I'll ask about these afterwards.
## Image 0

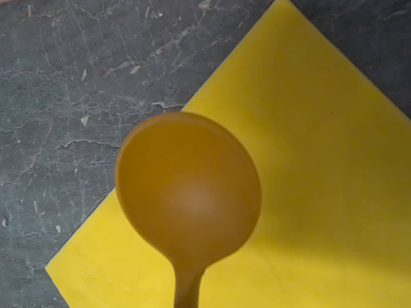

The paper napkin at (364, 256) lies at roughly 5.2 inches from the camera.
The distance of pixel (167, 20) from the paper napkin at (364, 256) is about 5.5 inches.
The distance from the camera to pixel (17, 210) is 7.4 inches.
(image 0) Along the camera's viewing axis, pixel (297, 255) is 5.5 inches out.
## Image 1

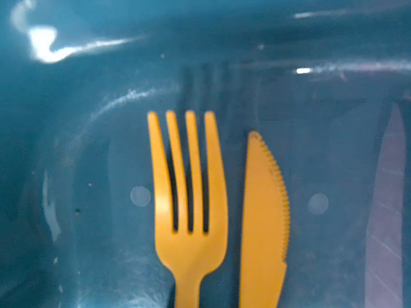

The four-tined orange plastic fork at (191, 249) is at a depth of 3.4 inches.
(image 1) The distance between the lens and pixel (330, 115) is 3.3 inches.
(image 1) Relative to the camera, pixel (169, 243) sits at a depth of 3.4 inches.
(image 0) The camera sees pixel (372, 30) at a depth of 5.1 inches.
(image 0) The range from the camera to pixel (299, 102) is 5.4 inches.
